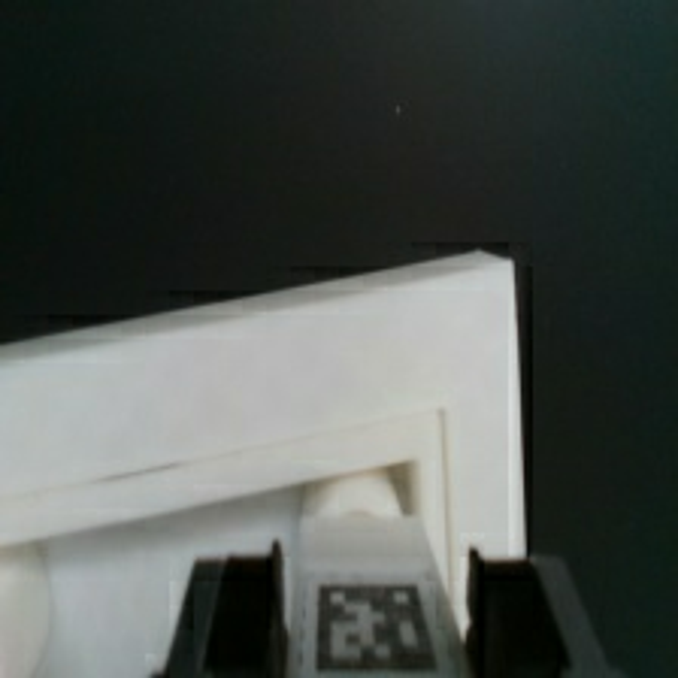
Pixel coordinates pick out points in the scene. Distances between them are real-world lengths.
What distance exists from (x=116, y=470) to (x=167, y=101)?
0.064 m

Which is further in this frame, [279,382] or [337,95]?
[337,95]

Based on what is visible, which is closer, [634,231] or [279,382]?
[279,382]

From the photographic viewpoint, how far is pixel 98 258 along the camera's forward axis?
148 millimetres

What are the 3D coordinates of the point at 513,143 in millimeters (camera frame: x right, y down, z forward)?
(54, -34, 152)

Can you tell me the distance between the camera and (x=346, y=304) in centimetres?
12.4

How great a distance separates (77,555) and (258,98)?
0.099 m

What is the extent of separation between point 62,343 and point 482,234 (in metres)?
0.124

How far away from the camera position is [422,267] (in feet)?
0.474

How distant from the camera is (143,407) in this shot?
0.405ft

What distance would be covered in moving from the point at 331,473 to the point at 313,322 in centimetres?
2.4

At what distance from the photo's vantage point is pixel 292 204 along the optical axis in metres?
0.150

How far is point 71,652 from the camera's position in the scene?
0.506 ft

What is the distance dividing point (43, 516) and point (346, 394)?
80 mm

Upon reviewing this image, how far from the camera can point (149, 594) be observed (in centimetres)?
15.4

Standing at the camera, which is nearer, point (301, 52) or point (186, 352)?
point (186, 352)

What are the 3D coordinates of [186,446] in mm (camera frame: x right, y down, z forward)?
(-41, 17, 125)

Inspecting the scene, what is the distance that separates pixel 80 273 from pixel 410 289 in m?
0.102

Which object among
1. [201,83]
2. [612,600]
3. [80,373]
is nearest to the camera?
[80,373]

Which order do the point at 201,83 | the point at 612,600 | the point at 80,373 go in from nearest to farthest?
the point at 80,373 → the point at 201,83 → the point at 612,600

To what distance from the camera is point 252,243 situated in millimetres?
150

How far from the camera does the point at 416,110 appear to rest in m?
0.150

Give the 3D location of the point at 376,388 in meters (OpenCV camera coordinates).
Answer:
(0.009, 0.008, 0.126)
